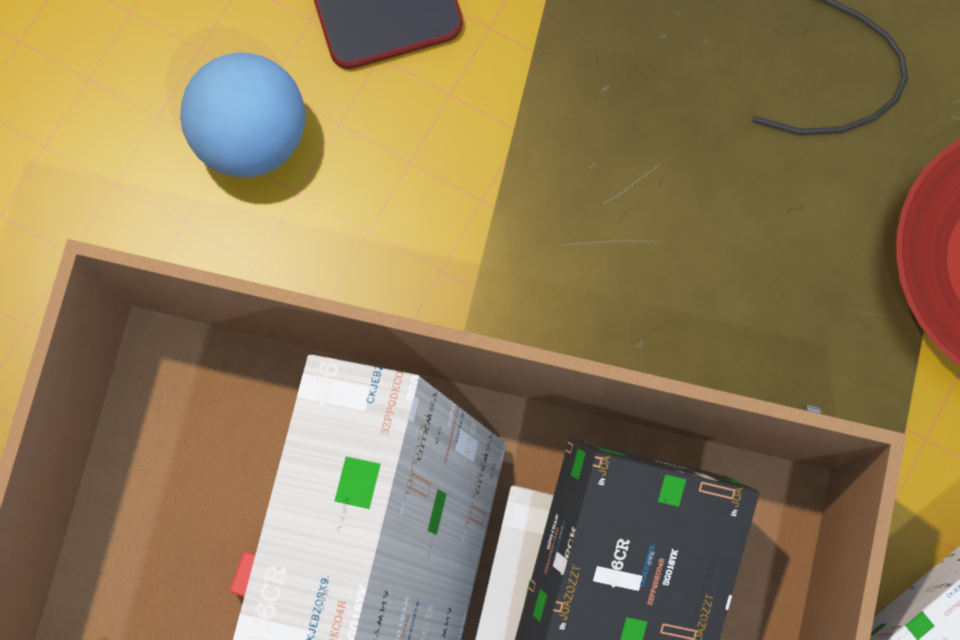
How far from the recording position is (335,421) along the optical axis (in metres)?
0.636

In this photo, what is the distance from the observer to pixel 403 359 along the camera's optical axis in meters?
0.774

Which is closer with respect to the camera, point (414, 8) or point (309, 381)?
point (309, 381)

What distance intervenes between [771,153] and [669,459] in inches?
7.20

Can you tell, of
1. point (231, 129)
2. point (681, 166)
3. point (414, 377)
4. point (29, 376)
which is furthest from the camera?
point (681, 166)

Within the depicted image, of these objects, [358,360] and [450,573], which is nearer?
[450,573]

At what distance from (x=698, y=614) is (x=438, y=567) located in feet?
0.412

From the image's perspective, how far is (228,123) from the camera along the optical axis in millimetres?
773

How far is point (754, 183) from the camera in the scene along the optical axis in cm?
83.3

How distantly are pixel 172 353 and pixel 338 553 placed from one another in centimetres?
23.1

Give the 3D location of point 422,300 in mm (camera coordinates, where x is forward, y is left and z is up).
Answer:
(819, 32, 11)

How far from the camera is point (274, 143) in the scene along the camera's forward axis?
784 mm

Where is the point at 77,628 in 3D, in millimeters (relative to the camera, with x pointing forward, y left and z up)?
(779, 210, -161)

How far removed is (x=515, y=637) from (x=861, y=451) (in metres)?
0.190

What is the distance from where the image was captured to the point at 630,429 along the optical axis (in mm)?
802

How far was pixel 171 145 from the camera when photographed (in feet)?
2.743

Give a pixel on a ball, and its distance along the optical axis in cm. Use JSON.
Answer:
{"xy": [242, 115], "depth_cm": 77.2}

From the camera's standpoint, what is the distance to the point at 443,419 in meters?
0.675
